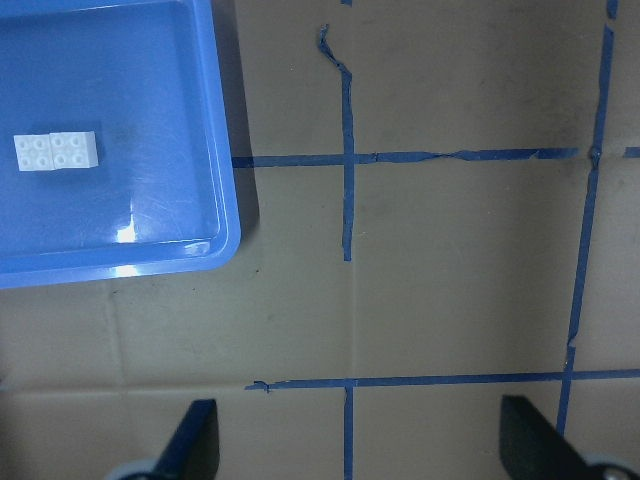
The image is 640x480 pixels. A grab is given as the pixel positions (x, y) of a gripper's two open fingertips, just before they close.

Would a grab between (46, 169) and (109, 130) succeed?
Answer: No

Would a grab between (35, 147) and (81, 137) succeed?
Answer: No

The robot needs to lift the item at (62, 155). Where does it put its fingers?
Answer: [[55, 120], [66, 177]]

